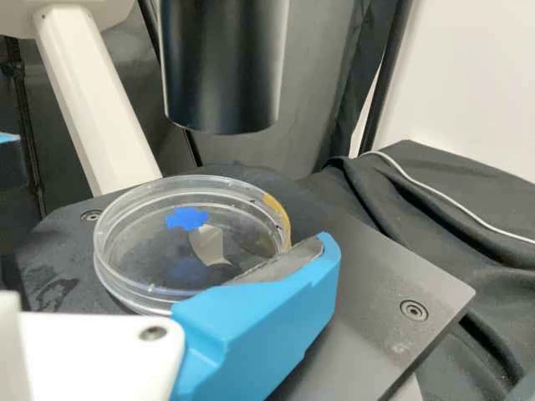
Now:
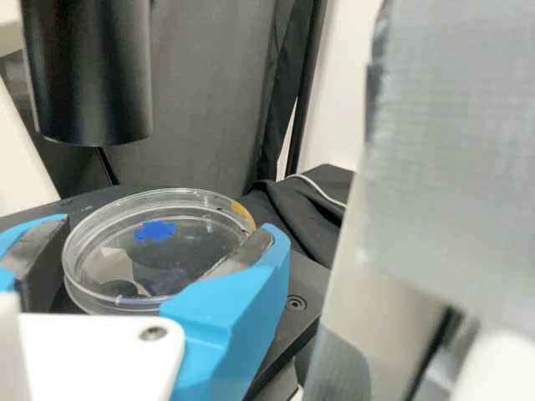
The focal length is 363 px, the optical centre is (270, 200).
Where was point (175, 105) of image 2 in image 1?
hidden
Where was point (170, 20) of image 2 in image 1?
hidden
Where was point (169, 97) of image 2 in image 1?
hidden
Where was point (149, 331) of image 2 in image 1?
on the gripper
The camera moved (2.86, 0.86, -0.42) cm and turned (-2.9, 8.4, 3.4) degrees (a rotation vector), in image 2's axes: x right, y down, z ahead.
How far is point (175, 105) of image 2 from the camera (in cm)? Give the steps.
In image 1: hidden, so can't triangulate
Depth by eye ≈ 83.9 cm
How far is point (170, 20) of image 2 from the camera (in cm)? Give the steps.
In image 1: hidden, so can't triangulate
Depth by eye ≈ 75.4 cm
